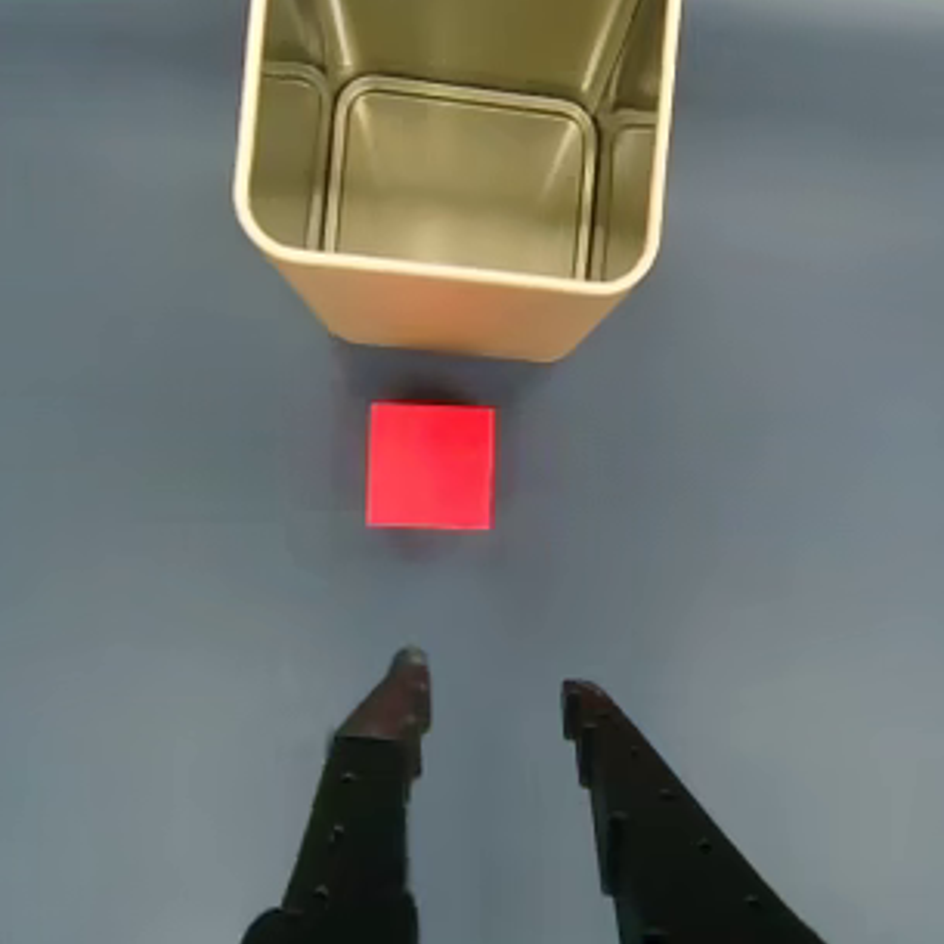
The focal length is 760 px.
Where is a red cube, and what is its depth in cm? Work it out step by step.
Pixel: (431, 465)
Opposite edges: (366, 467), (493, 467)
Apparent size = 493 - 366 = 127 px
True size ≈ 3.3 cm
Depth = focal length · true size / apparent size = 760 · 3.3 / 127 = 19.7 cm
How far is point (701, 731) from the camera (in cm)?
22.4
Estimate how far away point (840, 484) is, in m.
0.227
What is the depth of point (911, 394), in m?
0.229
